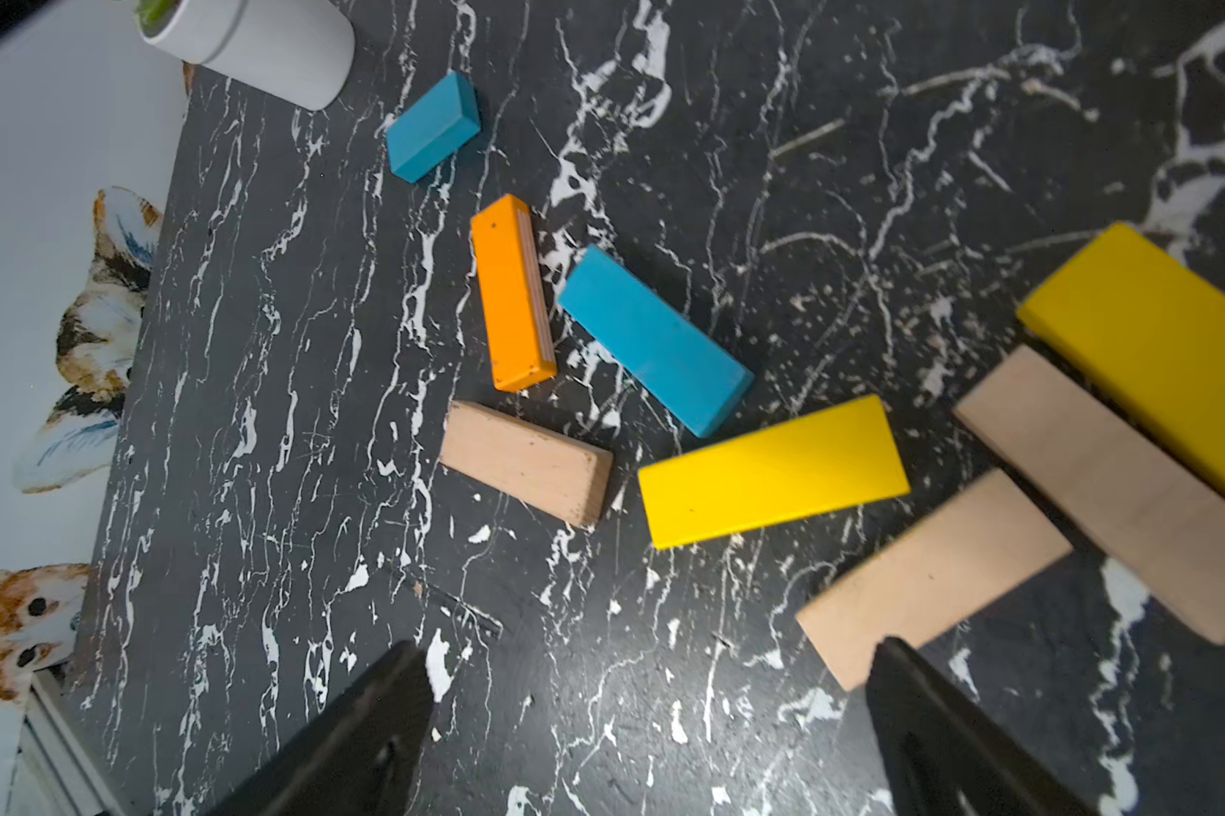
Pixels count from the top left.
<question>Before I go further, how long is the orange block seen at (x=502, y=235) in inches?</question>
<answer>3.5 inches.</answer>
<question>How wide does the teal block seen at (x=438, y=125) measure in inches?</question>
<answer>1.4 inches.</answer>
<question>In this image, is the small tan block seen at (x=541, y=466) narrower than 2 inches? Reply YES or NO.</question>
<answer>YES.</answer>
